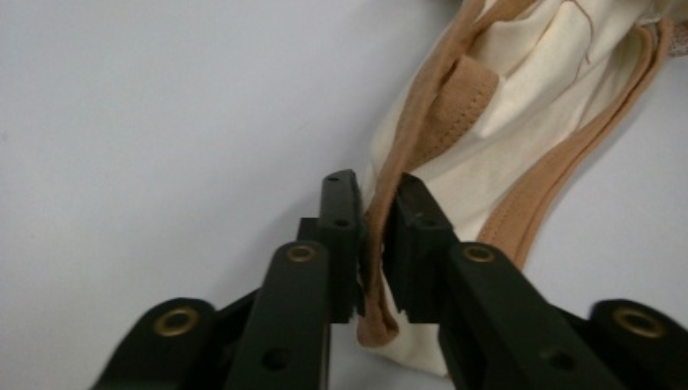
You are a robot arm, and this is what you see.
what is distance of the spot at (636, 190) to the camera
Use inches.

Approximately 5.3 in

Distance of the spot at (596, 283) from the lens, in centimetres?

Approximately 12.0 cm

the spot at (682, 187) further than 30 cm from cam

No

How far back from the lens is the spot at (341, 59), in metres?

Approximately 0.154 m

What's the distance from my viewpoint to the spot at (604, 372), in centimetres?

Approximately 4.5 cm

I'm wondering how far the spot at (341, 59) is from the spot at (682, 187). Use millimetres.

Approximately 146 mm

